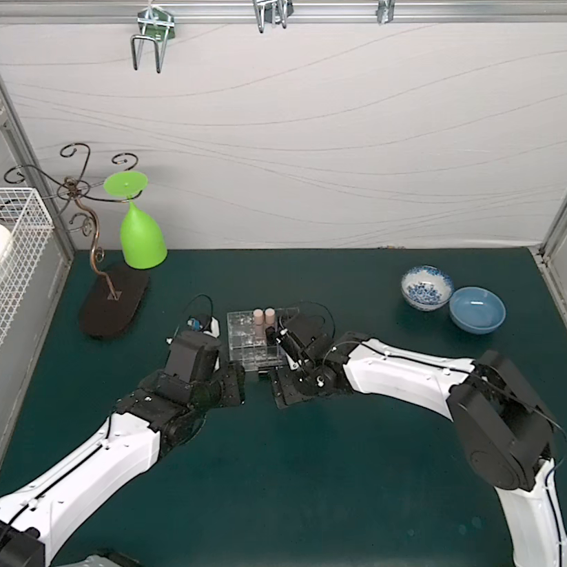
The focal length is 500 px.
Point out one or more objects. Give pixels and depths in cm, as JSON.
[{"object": "blue floral bowl", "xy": [426, 288], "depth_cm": 114.6}, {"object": "metal clip hook", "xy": [386, 5], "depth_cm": 80.2}, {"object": "copper wire stand black base", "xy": [112, 302], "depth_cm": 111.4}, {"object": "green plastic goblet", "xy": [144, 246], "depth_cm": 93.8}]
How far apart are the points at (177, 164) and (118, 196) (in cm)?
24.2
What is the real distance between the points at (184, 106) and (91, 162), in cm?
21.0
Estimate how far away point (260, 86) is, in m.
0.95
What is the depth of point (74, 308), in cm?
112.0
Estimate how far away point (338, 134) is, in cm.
104.1
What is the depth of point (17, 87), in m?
0.94
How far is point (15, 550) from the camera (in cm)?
41.0
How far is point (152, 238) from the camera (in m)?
0.94
